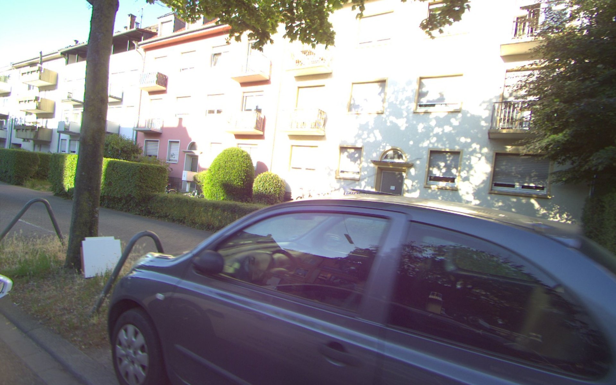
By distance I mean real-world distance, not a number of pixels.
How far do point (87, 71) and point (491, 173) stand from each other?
40.6 ft

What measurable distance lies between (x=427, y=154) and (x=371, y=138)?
2.63 m

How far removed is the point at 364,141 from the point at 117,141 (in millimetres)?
17205

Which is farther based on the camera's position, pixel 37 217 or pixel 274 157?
pixel 274 157

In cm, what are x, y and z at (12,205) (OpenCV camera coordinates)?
(-947, 13, 1009)

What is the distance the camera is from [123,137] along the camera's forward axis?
2517cm

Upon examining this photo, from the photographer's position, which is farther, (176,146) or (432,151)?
(176,146)

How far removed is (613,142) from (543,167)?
4402 millimetres

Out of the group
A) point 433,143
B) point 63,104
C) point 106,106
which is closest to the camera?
point 106,106

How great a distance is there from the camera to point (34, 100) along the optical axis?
100ft

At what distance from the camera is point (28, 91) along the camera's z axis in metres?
35.7

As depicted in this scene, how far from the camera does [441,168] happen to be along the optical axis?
12890 mm

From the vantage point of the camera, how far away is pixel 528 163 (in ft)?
37.3

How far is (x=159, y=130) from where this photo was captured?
22655 millimetres

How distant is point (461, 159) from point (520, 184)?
215cm

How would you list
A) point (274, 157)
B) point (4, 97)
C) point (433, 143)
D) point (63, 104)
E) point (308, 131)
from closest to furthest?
1. point (433, 143)
2. point (308, 131)
3. point (274, 157)
4. point (63, 104)
5. point (4, 97)

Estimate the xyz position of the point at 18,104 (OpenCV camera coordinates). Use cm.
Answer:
(-3398, -1087, 3696)

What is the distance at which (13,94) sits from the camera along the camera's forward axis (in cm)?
3771

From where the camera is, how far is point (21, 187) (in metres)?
16.1

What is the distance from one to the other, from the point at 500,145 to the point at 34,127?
39123 millimetres

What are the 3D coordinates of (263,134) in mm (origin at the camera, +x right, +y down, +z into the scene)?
(-2564, -3559, 17611)

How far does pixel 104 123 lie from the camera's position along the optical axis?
440 cm

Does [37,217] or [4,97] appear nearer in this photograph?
[37,217]
